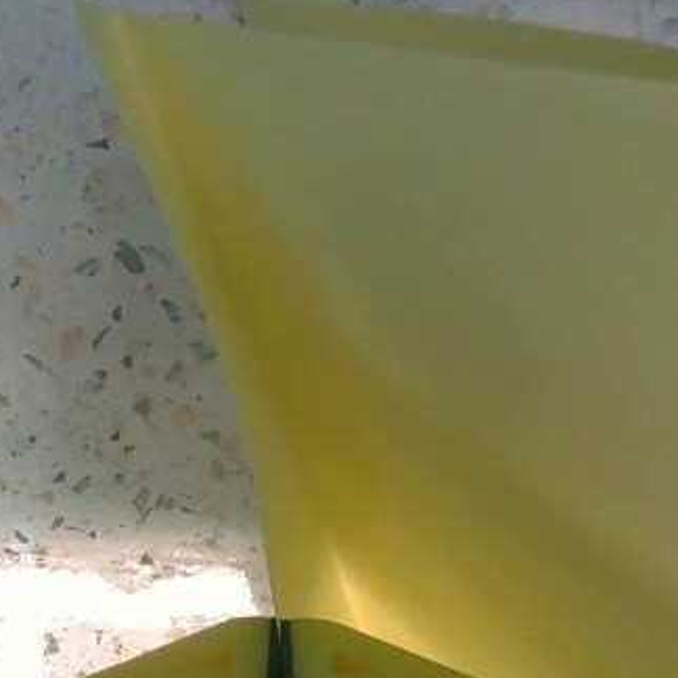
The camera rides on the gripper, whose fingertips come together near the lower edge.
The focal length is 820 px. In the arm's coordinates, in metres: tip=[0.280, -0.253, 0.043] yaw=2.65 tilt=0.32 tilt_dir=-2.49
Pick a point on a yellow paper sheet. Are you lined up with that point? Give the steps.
Yellow paper sheet: at (555, 312)
Spot straight below the gripper: (253, 543)
Gap right in the image ≈ 0.046 m
Gap up in the image ≈ 0.036 m
Image right, in the arm's axes = (cos(yaw), sin(yaw)) = (cos(2.65), sin(2.65)) = (-0.882, 0.472)
Image up, in the arm's axes = (-sin(yaw), cos(yaw)) = (-0.472, -0.882)
Move = gap right × image right + gap up × image up = 0.046 × (-0.882, 0.472) + 0.036 × (-0.472, -0.882) = (-0.058, -0.010) m
New position = tip + move = (0.280, -0.253) + (-0.058, -0.010) = (0.222, -0.263) m
Distance to move = √((-0.058)² + (-0.010)²) = 0.059 m
Lined up (within 0.02 m)? 0.059 ≥ 0.02, so no
